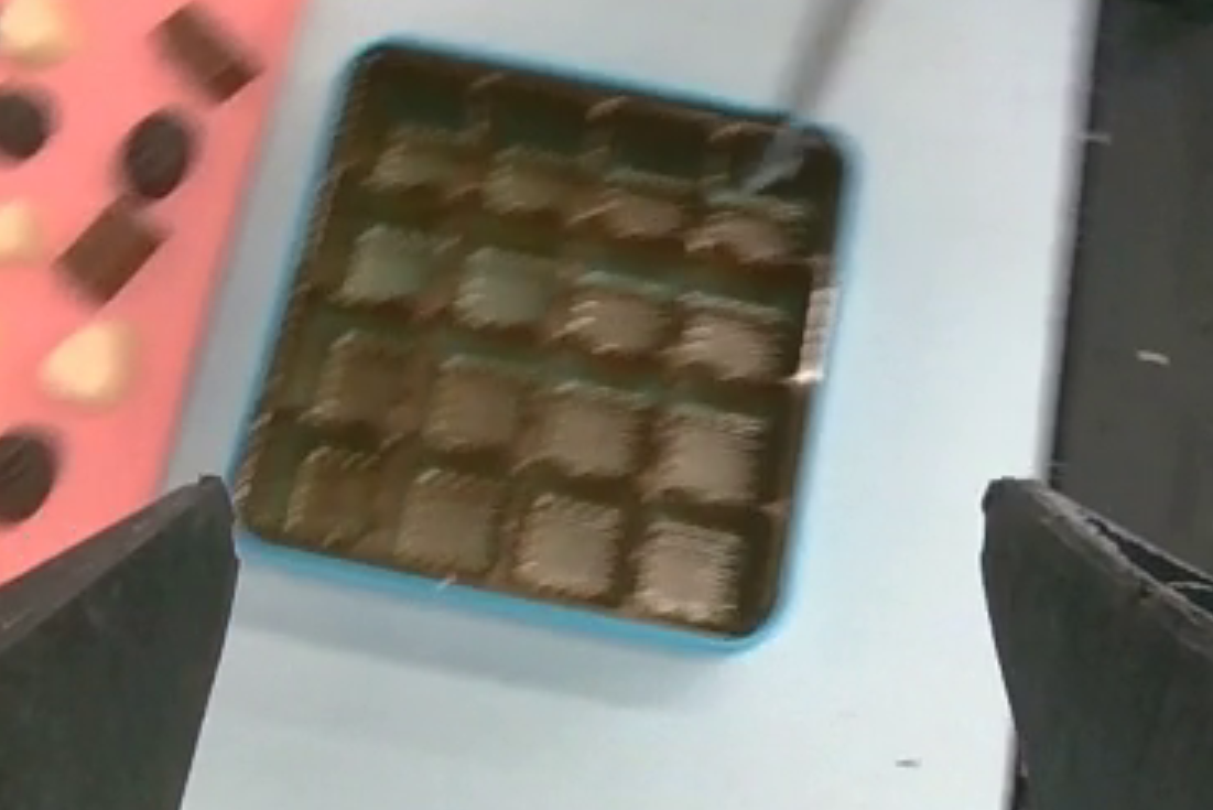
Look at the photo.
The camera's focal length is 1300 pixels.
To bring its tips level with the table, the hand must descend 31.0 cm.
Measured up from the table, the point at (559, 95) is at 4.9 cm.
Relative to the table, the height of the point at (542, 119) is 3.3 cm.
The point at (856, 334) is 0.0 cm above the table.
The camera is 45.9 cm above the table.
